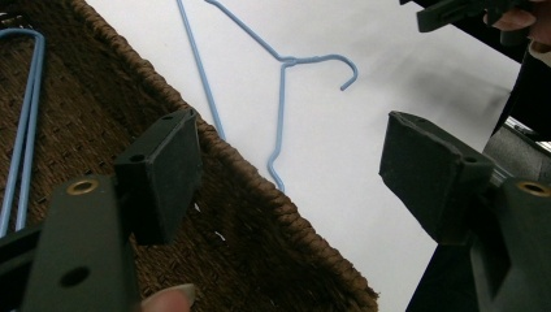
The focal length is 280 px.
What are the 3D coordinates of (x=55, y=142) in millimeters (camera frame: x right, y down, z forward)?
(-179, -11, 228)

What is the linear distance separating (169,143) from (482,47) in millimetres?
586

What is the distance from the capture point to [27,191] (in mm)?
202

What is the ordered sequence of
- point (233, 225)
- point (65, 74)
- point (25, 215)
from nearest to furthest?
1. point (233, 225)
2. point (25, 215)
3. point (65, 74)

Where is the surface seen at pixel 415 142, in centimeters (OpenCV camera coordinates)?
(4.6, -0.5, 9.3)

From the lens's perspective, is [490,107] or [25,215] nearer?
[25,215]

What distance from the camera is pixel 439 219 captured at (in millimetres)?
81

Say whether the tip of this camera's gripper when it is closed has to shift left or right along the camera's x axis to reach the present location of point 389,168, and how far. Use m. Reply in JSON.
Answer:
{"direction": "right", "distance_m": 0.039}

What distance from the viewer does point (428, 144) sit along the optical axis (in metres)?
0.09

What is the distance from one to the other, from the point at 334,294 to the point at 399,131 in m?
0.07

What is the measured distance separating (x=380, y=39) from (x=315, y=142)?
241mm

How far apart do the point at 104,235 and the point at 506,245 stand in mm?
87

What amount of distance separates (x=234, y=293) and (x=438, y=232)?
0.516ft

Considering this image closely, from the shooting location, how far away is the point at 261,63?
34.0 cm

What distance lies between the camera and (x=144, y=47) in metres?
0.31

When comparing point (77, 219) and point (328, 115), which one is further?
point (328, 115)

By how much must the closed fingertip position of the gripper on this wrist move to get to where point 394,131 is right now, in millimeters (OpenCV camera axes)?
(39, -4, -3)

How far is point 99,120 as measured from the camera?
0.809 feet

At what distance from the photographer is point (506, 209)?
6.5 centimetres

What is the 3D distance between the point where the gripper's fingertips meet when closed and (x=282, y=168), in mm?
161

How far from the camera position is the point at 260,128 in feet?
0.94

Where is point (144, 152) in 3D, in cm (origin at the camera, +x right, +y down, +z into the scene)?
(-3.6, -0.1, 7.8)

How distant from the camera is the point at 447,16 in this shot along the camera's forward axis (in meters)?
0.28

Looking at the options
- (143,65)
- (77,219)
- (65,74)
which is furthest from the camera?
(65,74)

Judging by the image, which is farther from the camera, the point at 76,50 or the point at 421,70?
the point at 421,70

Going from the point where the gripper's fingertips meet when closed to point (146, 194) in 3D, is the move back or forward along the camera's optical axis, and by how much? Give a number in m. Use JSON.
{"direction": "back", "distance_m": 0.032}

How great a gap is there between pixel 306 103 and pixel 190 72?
0.13 meters
